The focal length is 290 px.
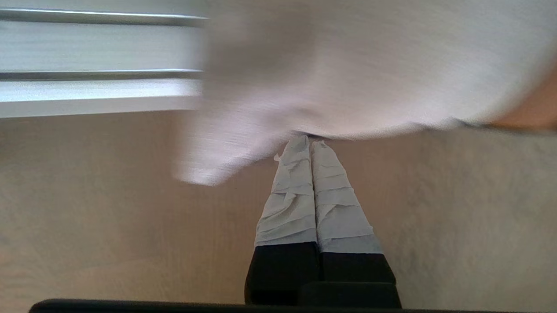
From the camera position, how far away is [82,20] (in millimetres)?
211

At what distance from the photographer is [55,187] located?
1.017 ft

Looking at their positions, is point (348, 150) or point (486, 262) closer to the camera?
point (348, 150)

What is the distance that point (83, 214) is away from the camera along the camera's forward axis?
1.089ft

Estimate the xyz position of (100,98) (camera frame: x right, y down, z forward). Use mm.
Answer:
(-149, -49, 241)

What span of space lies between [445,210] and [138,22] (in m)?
0.57

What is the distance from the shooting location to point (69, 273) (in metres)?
0.35

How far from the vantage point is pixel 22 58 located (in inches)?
8.27

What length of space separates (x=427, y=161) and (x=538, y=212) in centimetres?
42.2

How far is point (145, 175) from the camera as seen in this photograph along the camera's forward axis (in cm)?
33.8

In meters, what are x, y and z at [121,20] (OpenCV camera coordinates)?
(-0.119, -0.103, 0.218)

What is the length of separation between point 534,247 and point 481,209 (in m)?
0.30

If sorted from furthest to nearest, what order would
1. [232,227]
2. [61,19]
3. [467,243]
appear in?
[467,243], [232,227], [61,19]

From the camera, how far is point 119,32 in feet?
0.73

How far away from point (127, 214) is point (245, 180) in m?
0.15

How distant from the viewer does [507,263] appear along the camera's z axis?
0.70 meters

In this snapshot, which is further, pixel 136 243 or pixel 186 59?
pixel 136 243

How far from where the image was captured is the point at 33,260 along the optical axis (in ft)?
1.09

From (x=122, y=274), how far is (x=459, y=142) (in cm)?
55.8

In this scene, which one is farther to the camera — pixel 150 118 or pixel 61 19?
pixel 150 118

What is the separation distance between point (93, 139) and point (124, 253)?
0.525 ft

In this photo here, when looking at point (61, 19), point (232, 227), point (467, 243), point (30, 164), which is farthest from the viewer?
point (467, 243)

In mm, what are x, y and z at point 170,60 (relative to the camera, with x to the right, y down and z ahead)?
(-91, -81, 243)
